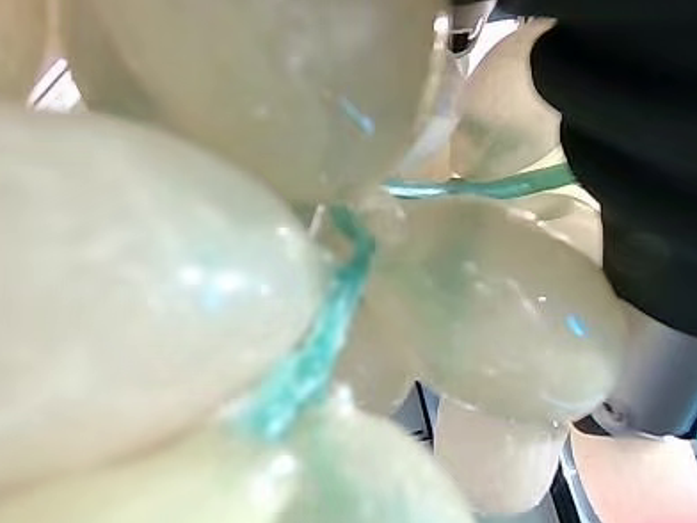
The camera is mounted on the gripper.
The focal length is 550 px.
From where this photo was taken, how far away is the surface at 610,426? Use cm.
About 8.3 cm.

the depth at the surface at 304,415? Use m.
About 0.070 m.

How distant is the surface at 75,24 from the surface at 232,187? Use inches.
About 0.9 in.

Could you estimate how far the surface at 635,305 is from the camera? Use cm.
About 6.9 cm.

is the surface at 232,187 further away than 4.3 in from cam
Nope.

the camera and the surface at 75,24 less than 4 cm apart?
Nope.

